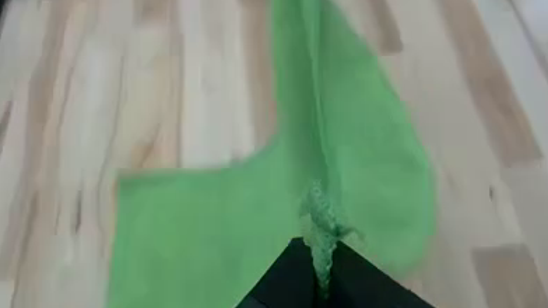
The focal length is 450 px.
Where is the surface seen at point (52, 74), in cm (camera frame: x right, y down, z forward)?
(-25.8, -9.1, 52.7)

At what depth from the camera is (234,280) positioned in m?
0.38

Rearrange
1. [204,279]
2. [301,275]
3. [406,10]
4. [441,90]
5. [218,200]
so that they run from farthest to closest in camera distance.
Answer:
[406,10]
[441,90]
[218,200]
[204,279]
[301,275]

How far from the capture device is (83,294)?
1.253 feet

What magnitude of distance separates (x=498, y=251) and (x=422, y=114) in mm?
147

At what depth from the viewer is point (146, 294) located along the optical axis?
1.235 feet

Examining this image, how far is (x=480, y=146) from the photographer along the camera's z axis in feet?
1.38

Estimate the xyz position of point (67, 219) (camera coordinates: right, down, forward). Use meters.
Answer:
(-0.195, 0.062, 0.423)

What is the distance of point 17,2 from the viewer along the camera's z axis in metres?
0.61

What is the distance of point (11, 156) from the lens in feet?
1.54

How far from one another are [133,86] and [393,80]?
281 mm

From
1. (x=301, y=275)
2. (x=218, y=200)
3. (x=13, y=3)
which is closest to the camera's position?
(x=301, y=275)

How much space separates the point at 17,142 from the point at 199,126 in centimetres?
19.9

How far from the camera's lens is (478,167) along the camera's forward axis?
40.8 centimetres

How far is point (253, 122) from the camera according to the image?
1.513 ft

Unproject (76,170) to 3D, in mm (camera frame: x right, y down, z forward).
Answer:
(-199, 16, 452)

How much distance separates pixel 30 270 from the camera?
1.307ft

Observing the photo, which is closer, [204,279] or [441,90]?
[204,279]

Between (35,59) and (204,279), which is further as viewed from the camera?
(35,59)

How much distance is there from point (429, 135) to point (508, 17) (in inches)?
7.20

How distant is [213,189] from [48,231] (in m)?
0.16

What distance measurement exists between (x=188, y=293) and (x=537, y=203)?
306mm
